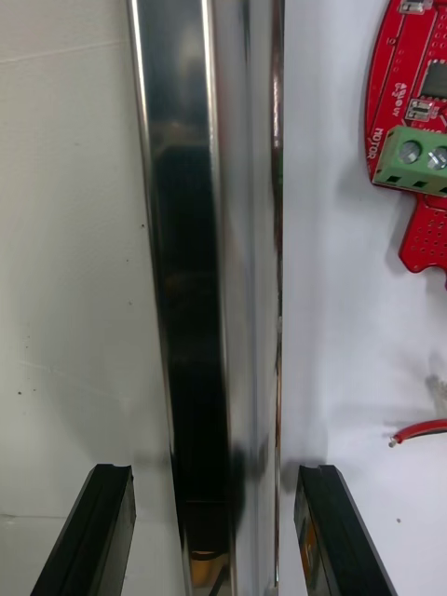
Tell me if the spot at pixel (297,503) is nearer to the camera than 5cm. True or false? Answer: False.
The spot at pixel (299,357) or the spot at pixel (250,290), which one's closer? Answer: The spot at pixel (250,290) is closer to the camera.
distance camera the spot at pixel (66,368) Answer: Roughly 10.0cm.
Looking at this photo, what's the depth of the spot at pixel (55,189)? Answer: It's about 8.6cm away.
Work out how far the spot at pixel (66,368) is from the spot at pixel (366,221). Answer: 8.5cm or so.
